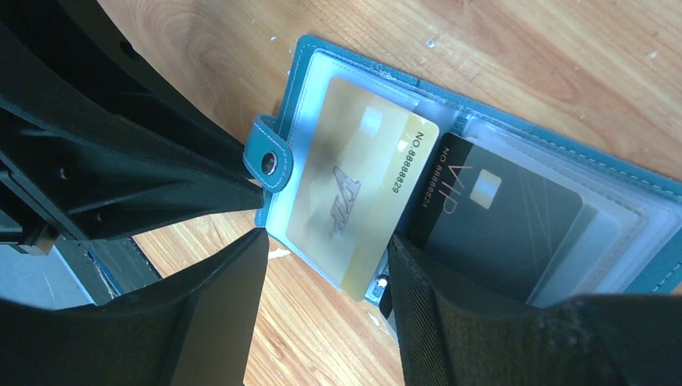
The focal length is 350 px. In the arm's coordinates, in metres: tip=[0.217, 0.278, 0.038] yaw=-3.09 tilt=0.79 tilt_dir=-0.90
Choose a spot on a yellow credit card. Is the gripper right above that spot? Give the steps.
Yellow credit card: at (372, 144)
Spot straight below the gripper: (336, 229)
Error right in the image ≈ 0.017 m
Error up in the image ≈ 0.040 m
Image right, in the arm's axes = (cos(yaw), sin(yaw)) = (cos(-3.09), sin(-3.09)) = (-0.999, -0.052)
Image up, in the arm's axes = (-sin(yaw), cos(yaw)) = (0.052, -0.999)
Move = error right · image right + error up · image up = 0.017 · (-0.999, -0.052) + 0.040 · (0.052, -0.999) = (-0.015, -0.041) m
Target = tip + move = (0.217, 0.278) + (-0.015, -0.041) = (0.202, 0.237) m
Distance to move = √((-0.015)² + (-0.041)²) = 0.044 m
Lined up (within 0.02 m)? 0.044 ≥ 0.02, so no
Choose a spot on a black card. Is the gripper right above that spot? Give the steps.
Black card: at (495, 215)
Spot straight below the gripper: (336, 229)
Error right in the image ≈ 0.065 m
Error up in the image ≈ 0.020 m
Image right, in the arm's axes = (cos(yaw), sin(yaw)) = (cos(-3.09), sin(-3.09)) = (-0.999, -0.052)
Image up, in the arm's axes = (-sin(yaw), cos(yaw)) = (0.052, -0.999)
Move = error right · image right + error up · image up = 0.065 · (-0.999, -0.052) + 0.020 · (0.052, -0.999) = (-0.064, -0.023) m
Target = tip + move = (0.217, 0.278) + (-0.064, -0.023) = (0.153, 0.255) m
Distance to move = √((-0.064)² + (-0.023)²) = 0.068 m
Lined up (within 0.02 m)? 0.068 ≥ 0.02, so no
